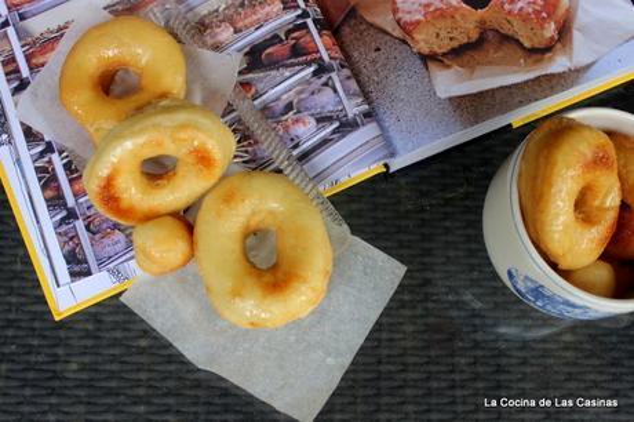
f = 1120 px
Q1. Jaw opening for the glazed doughnut at pixel (292,250)?
[A] 159 mm
[B] 70 mm
[C] 105 mm
A1. B

Q2. What would you say the width of the doughnut hole at pixel (163,244) is?
[A] 34 mm
[B] 71 mm
[C] 151 mm
[D] 319 mm
A2. A

Q3. Could you estimate how far the glazed doughnut at pixel (292,250) is from the camera?
[A] 591 mm
[B] 389 mm
A3. A

